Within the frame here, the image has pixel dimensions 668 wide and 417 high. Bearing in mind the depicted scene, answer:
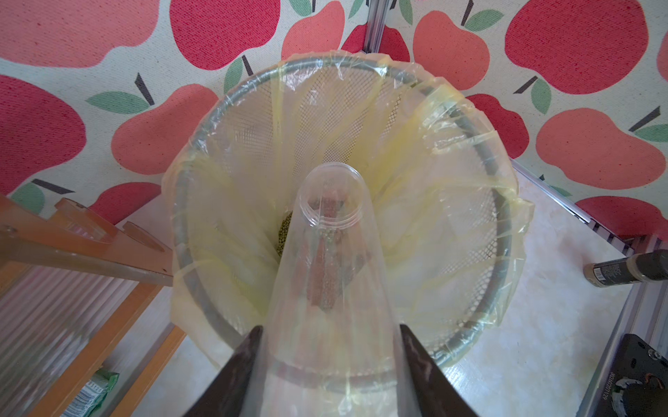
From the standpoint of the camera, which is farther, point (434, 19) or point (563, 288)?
point (434, 19)

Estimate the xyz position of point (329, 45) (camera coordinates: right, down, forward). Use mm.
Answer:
(-1, -351, 549)

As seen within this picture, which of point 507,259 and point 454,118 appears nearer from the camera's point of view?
point 507,259

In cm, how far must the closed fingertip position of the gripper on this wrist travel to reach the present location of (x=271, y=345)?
2.3

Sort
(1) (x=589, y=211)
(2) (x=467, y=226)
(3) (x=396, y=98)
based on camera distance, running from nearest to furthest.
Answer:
(2) (x=467, y=226)
(3) (x=396, y=98)
(1) (x=589, y=211)

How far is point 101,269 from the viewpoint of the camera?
0.16 m

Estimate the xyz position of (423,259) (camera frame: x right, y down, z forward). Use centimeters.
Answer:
(8.2, 4.6, 20.5)

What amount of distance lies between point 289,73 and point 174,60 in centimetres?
25.6

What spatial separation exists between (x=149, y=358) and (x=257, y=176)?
31.6 cm

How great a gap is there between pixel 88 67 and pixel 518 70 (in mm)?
691

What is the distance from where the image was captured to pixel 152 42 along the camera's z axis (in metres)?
0.31

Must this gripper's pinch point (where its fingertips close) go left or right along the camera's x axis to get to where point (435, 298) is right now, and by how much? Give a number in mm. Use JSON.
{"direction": "right", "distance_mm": 77}

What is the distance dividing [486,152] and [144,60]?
42.1 centimetres

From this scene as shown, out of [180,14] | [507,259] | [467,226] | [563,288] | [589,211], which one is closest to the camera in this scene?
[507,259]

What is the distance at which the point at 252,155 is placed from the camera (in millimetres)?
221

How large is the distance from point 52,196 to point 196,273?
380mm

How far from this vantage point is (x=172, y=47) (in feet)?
1.08

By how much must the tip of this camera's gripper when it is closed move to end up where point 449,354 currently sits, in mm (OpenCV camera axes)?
(66, 27, 33)

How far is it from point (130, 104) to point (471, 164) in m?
0.44

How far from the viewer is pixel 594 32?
0.36 metres

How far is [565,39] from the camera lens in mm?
387

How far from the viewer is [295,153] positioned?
0.27 metres

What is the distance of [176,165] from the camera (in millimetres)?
159

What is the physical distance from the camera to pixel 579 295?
16.19 inches

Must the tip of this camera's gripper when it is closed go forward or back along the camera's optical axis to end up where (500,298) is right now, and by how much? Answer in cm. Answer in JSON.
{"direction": "forward", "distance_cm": 4.7}

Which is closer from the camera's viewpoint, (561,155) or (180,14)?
(180,14)

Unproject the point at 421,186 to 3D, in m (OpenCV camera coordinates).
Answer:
(0.080, -0.014, 0.204)
